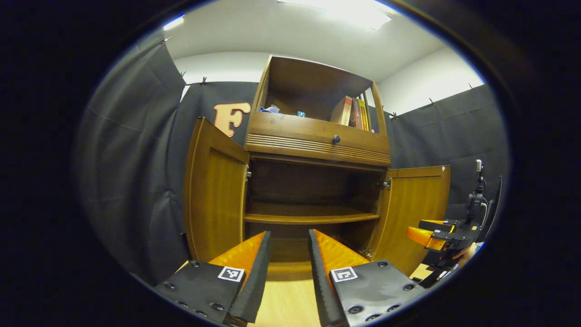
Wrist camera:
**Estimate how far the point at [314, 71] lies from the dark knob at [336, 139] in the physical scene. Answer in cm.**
47.8 cm

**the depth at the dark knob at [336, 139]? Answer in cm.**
45.3 cm

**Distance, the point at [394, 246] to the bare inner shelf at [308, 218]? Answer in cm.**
39.5 cm

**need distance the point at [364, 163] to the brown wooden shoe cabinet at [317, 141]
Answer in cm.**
20.1 cm

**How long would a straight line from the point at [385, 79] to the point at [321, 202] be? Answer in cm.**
213.7 cm

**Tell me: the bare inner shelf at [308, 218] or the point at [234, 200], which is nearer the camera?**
the point at [234, 200]

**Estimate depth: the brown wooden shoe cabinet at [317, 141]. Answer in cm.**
46.1 cm

